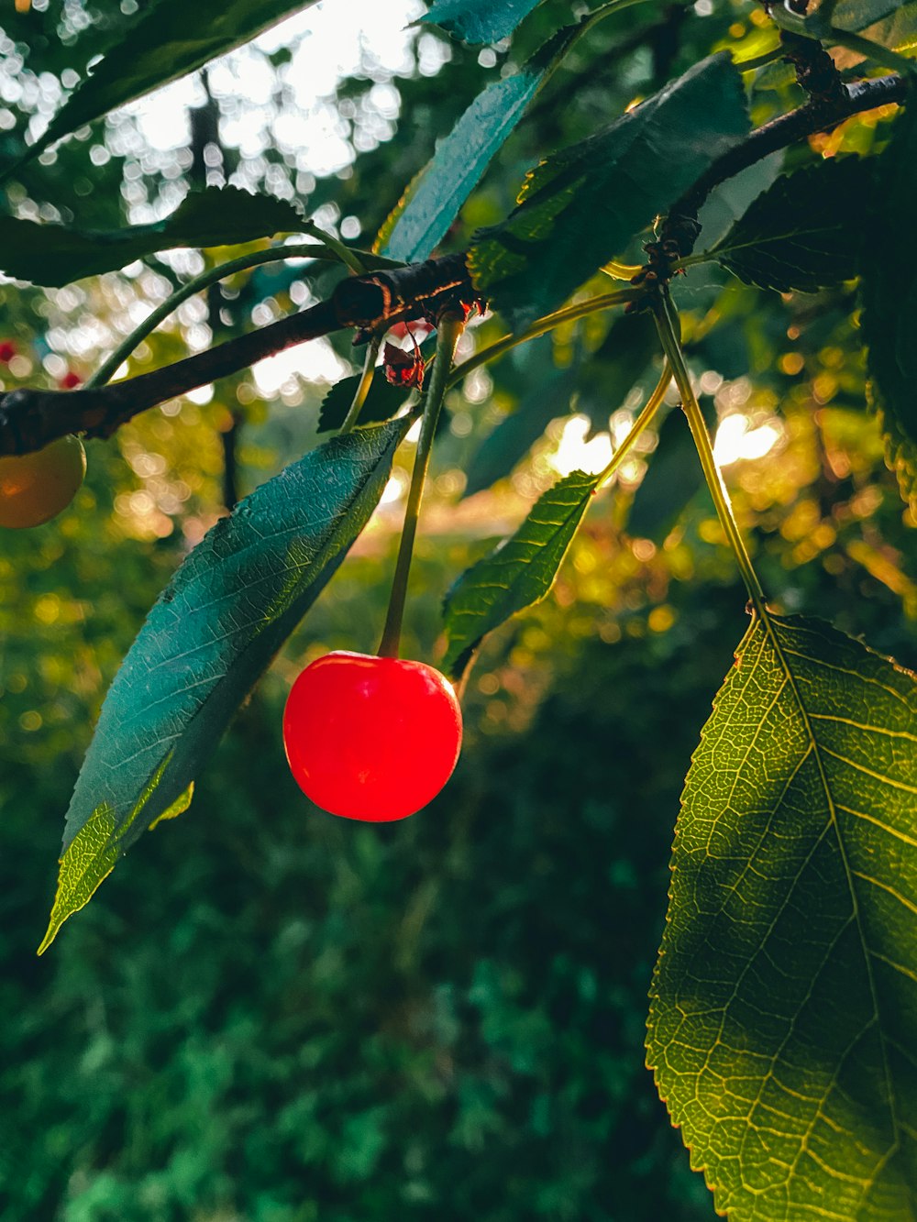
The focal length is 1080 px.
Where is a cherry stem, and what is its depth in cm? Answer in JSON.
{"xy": [418, 478], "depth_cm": 12.5}
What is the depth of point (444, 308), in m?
0.121
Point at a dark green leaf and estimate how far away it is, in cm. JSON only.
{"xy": [215, 648], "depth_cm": 10.6}
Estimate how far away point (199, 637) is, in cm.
10.7
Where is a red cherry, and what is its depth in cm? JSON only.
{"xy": [372, 734], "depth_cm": 12.4}
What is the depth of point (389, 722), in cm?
12.5
